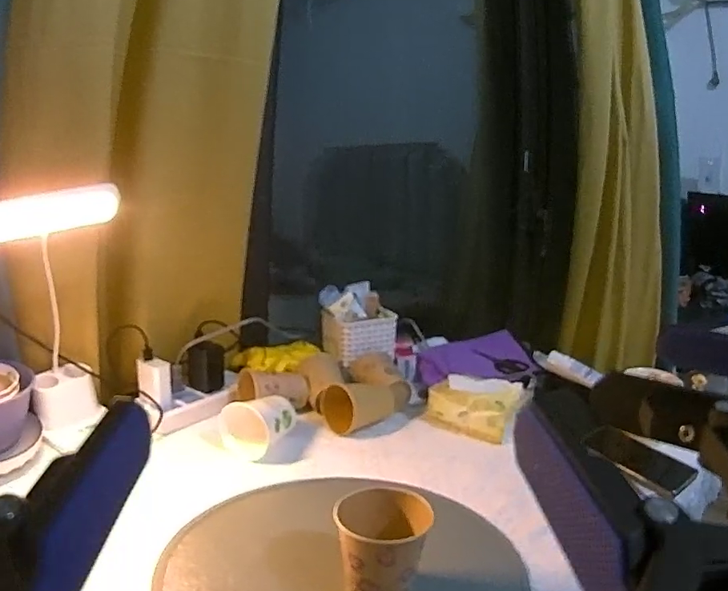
**Question:** Does the point at column 351, row 273 sit beyond the 500 mm mark from the camera? Format: JSON
**Answer:** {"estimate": true}

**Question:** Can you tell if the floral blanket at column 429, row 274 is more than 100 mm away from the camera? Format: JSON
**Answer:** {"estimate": null}

**Question:** Locate a brown paper cup and estimate the distance from the camera (millimetres). Format: JSON
**Answer:** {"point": [382, 548], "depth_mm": 310}

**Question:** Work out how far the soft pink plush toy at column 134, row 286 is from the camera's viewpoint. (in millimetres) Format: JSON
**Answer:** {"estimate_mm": null}

